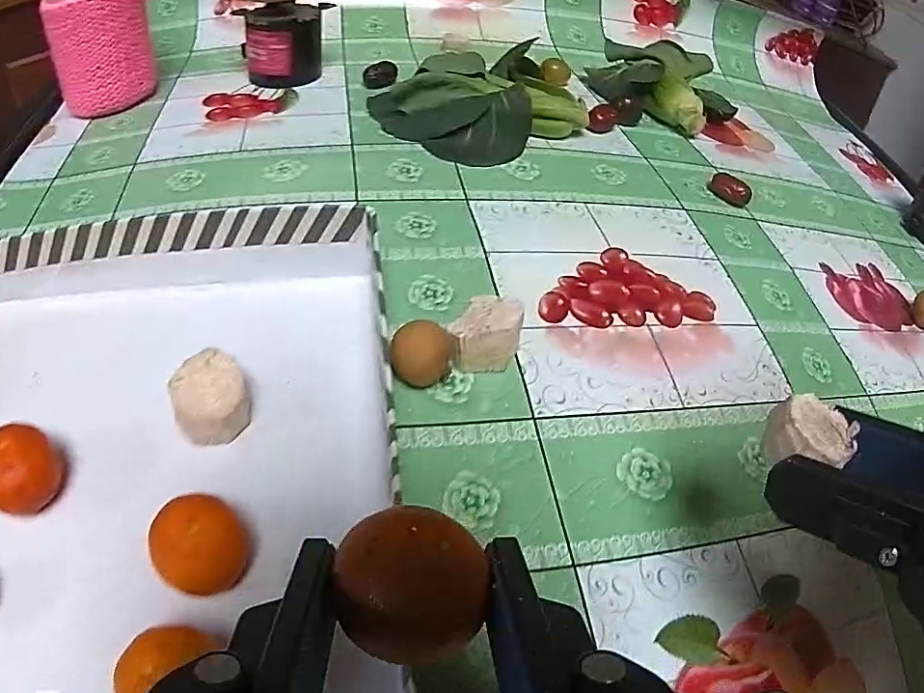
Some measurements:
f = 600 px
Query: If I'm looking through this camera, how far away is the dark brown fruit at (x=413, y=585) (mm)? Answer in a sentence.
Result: Looking through the camera, the dark brown fruit at (x=413, y=585) is about 99 mm away.
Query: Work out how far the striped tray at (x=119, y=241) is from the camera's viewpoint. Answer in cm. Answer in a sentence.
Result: Looking through the camera, the striped tray at (x=119, y=241) is about 22.9 cm away.
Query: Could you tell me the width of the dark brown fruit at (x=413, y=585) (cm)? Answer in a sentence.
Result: The width across the dark brown fruit at (x=413, y=585) works out to 2.8 cm.
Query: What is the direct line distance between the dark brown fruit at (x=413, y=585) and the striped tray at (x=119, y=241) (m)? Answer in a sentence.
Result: The segment joining the dark brown fruit at (x=413, y=585) and the striped tray at (x=119, y=241) has a length of 0.207 m.
